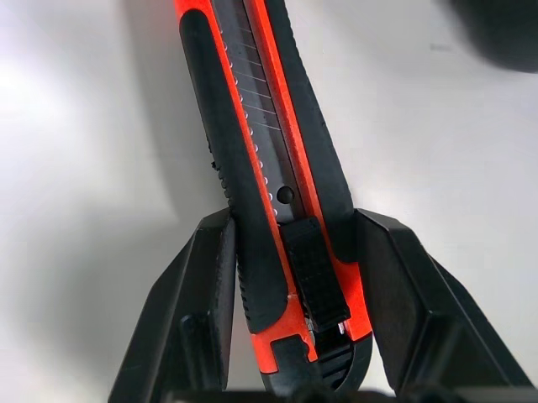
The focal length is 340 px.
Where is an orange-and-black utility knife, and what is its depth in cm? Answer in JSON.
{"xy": [277, 164], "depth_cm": 9.4}
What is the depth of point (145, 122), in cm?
10.4
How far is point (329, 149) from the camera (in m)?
0.095
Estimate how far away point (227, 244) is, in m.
0.079
